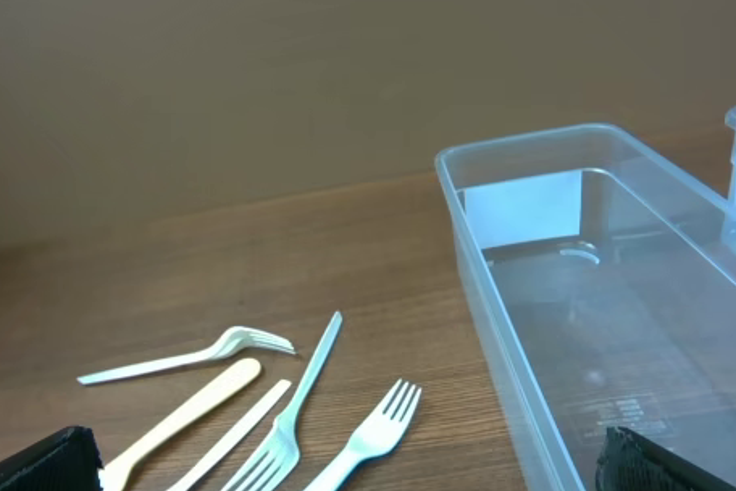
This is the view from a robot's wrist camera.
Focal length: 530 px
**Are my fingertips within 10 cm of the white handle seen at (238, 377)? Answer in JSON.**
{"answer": false}

